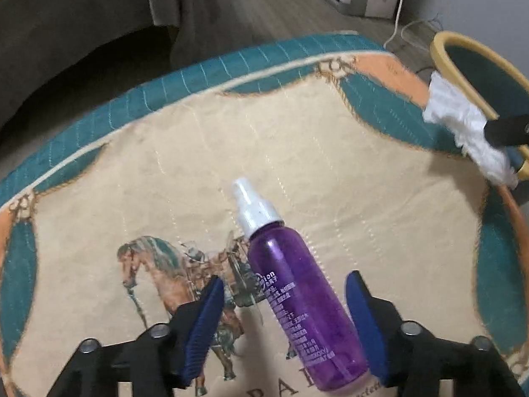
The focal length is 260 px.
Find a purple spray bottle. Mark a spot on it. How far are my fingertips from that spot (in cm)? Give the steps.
Where the fingertips would meet: pixel (285, 282), depth ~ 13.1 cm
Purple spray bottle: pixel (306, 307), depth ~ 11.2 cm
Ahead = object depth - fingertip depth = 11.2 - 13.1 = -1.9 cm
Right of the fingertips ~ 1.0 cm
Down from the fingertips ~ 0.7 cm
Distance = sqrt(ahead**2 + right**2 + down**2) = sqrt((-1.9)**2 + 1.0**2 + 0.7**2) = 2.3 cm
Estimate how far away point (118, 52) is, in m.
0.606
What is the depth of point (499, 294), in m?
0.133
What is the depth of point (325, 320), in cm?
10.9
